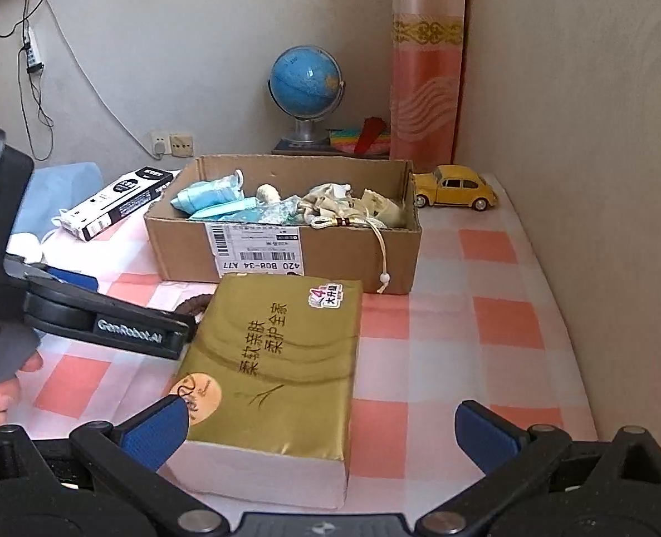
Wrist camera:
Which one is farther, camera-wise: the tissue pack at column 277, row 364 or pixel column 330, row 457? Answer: The tissue pack at column 277, row 364 is further away.
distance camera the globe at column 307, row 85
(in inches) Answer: Somewhere near 40.6 inches.
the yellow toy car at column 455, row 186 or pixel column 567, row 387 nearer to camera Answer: Pixel column 567, row 387, by the look of it.
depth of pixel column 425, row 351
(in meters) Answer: 0.289 meters.
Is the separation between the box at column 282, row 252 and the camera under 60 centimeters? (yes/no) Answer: Yes.
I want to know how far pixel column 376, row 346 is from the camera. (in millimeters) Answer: 296 millimeters from the camera.
